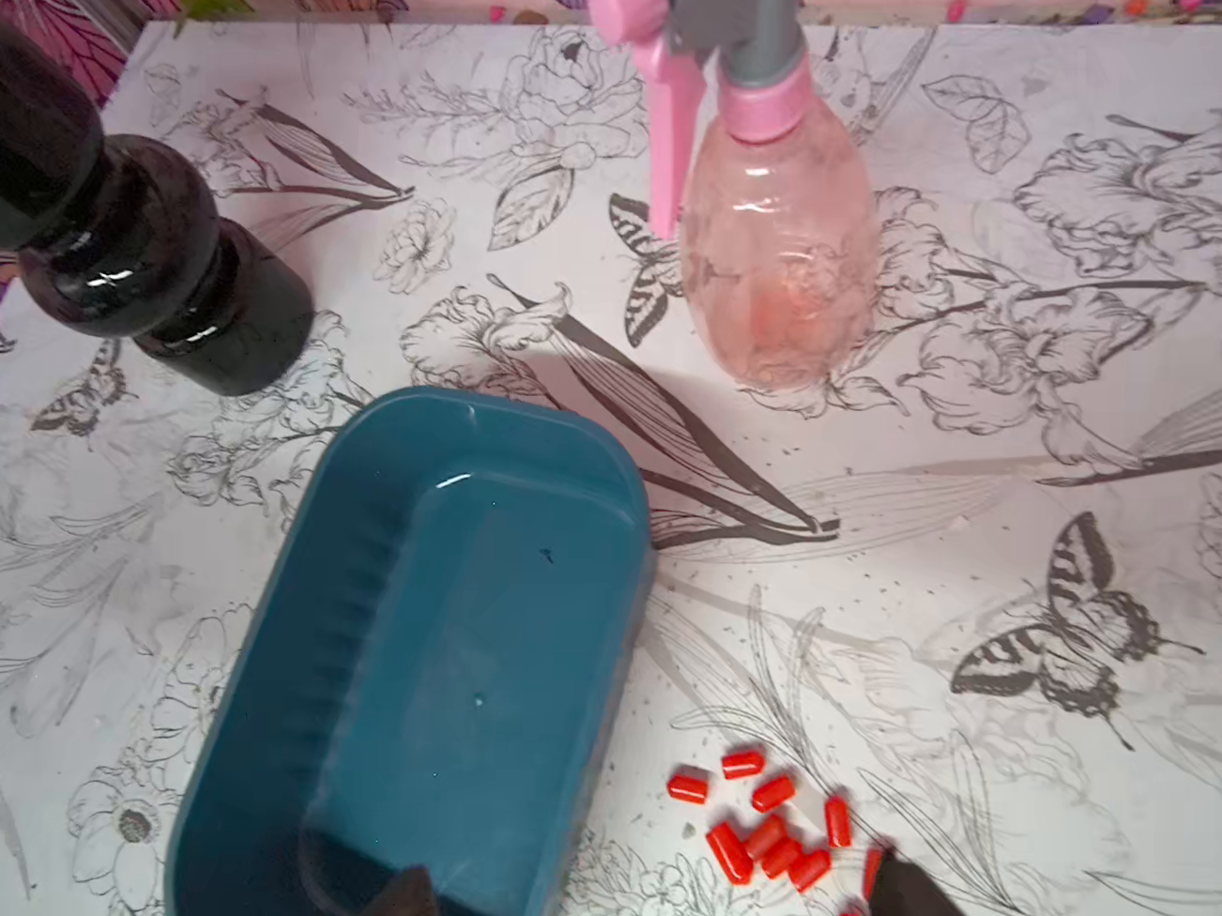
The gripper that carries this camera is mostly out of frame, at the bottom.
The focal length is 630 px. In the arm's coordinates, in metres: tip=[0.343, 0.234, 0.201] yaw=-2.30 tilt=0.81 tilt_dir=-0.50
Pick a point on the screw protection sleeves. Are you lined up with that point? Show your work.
Screw protection sleeves: at (783, 855)
Going straight down, the gripper lands at: (762, 817)
Error right in the image ≈ 0.008 m
Error up in the image ≈ -0.013 m
Image right, in the arm's axes = (cos(yaw), sin(yaw)) = (cos(-2.30), sin(-2.30)) = (-0.666, -0.746)
Image up, in the arm's axes = (-sin(yaw), cos(yaw)) = (0.746, -0.666)
Move = error right · image right + error up · image up = 0.008 · (-0.666, -0.746) + (-0.013) · (0.746, -0.666) = (-0.015, 0.003) m
Goal = tip + move = (0.343, 0.234) + (-0.015, 0.003) = (0.328, 0.237) m
Distance to move = √((-0.015)² + 0.003²) = 0.015 m
Lined up (within 0.02 m)? 0.015 < 0.02, so yes
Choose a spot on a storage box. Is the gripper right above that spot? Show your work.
Storage box: at (455, 622)
Going straight down, the gripper lands at: (762, 817)
Error right in the image ≈ -0.155 m
Error up in the image ≈ 0.083 m
Image right, in the arm's axes = (cos(yaw), sin(yaw)) = (cos(-2.30), sin(-2.30)) = (-0.666, -0.746)
Image up, in the arm's axes = (-sin(yaw), cos(yaw)) = (0.746, -0.666)
Move = error right · image right + error up · image up = -0.155 · (-0.666, -0.746) + 0.083 · (0.746, -0.666) = (0.165, 0.060) m
Goal = tip + move = (0.343, 0.234) + (0.165, 0.060) = (0.508, 0.294) m
Distance to move = √(0.165² + 0.060²) = 0.176 m
Lined up (within 0.02 m)? 0.176 ≥ 0.02, so no
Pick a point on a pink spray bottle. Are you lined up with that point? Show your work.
Pink spray bottle: at (778, 264)
Going straight down, the gripper lands at: (762, 817)
Error right in the image ≈ 0.021 m
Error up in the image ≈ 0.191 m
Image right, in the arm's axes = (cos(yaw), sin(yaw)) = (cos(-2.30), sin(-2.30)) = (-0.666, -0.746)
Image up, in the arm's axes = (-sin(yaw), cos(yaw)) = (0.746, -0.666)
Move = error right · image right + error up · image up = 0.021 · (-0.666, -0.746) + 0.191 · (0.746, -0.666) = (0.129, -0.143) m
Goal = tip + move = (0.343, 0.234) + (0.129, -0.143) = (0.472, 0.091) m
Distance to move = √(0.129² + (-0.143)²) = 0.193 m
Lined up (within 0.02 m)? 0.193 ≥ 0.02, so no
